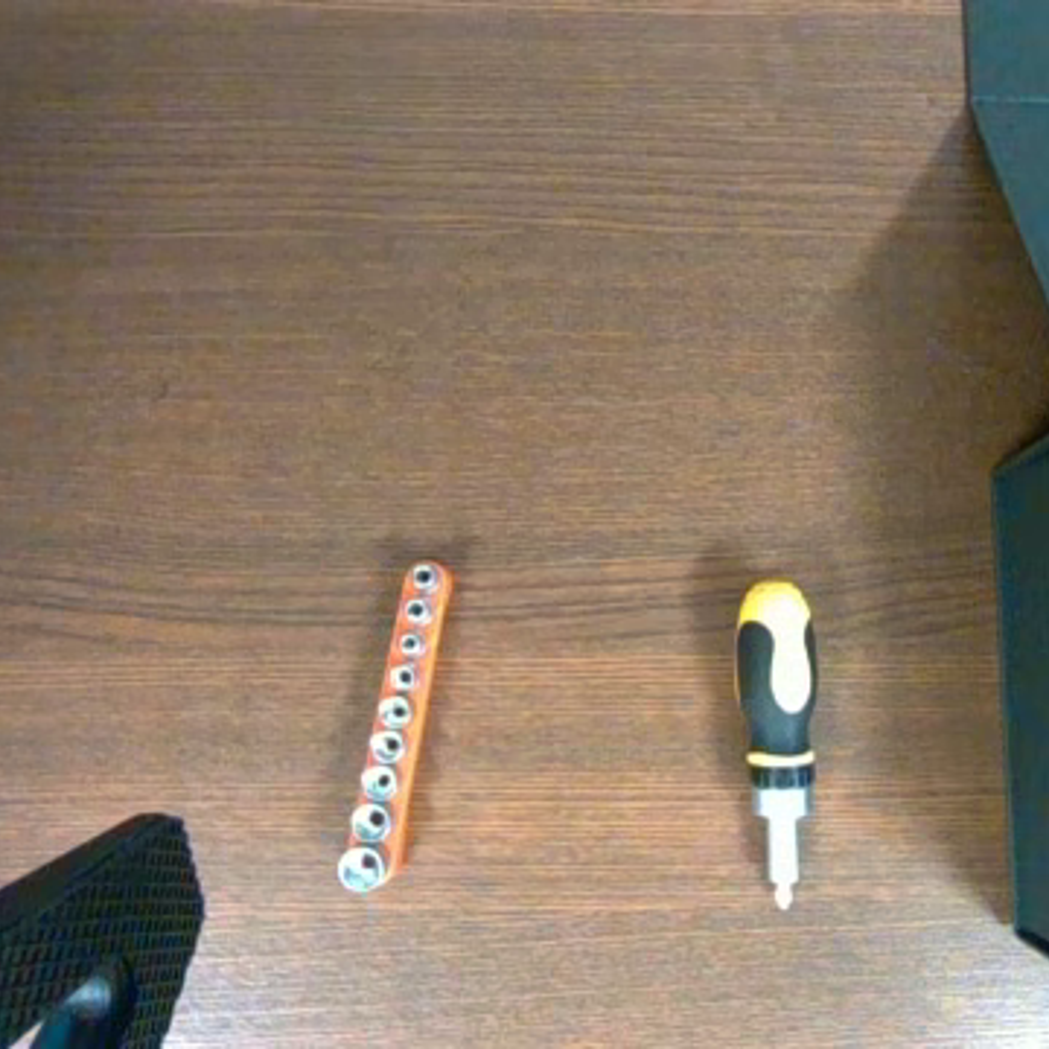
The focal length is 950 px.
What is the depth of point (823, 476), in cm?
38.5
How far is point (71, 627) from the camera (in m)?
0.37
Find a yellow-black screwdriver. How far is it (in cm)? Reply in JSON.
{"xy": [773, 616], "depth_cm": 34.5}
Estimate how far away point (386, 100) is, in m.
0.41
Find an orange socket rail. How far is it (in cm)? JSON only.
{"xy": [371, 863], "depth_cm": 34.0}
